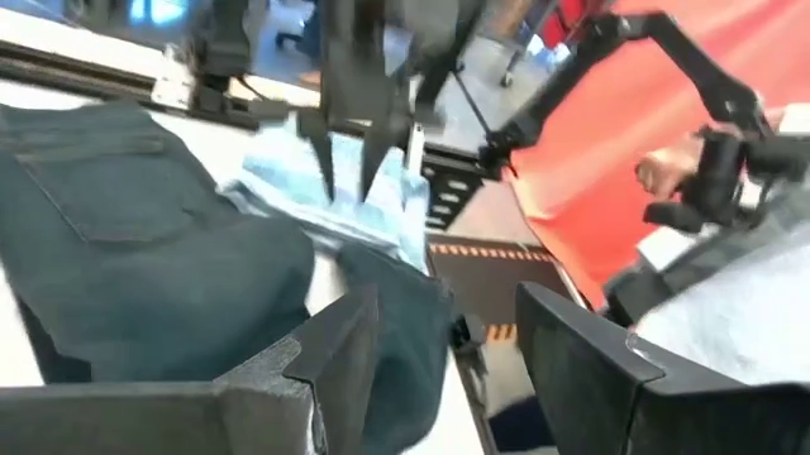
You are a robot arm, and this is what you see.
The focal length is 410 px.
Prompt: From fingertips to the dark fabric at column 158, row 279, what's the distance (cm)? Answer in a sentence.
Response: Measured from the fingertips, the dark fabric at column 158, row 279 is 39.9 centimetres away.

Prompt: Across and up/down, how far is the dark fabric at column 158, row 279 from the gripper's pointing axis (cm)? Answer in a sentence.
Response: In gripper coordinates, pointing the fingers straight at the dark fabric at column 158, row 279 calls for a shift of 26.3 centimetres to the left and 13.0 centimetres down.

